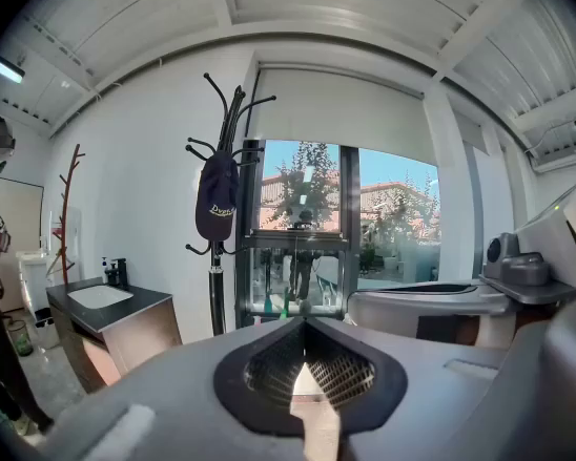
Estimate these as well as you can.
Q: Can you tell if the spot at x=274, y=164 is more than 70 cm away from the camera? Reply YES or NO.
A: YES
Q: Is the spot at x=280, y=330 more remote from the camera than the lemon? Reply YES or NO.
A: This photo doesn't show any lemon.
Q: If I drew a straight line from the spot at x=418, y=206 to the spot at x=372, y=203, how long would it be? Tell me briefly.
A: Between the spot at x=418, y=206 and the spot at x=372, y=203, the distance is 41.9 cm.
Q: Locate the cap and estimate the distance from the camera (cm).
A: x=217, y=197, 43.8 cm
